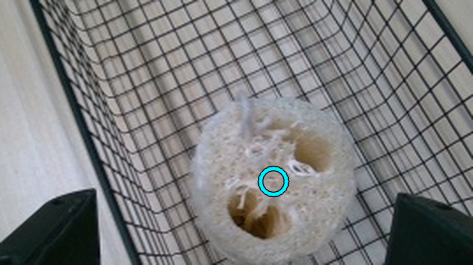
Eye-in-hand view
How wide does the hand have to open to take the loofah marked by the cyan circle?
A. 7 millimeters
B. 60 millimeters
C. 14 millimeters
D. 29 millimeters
B
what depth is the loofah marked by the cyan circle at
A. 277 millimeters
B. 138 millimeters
B
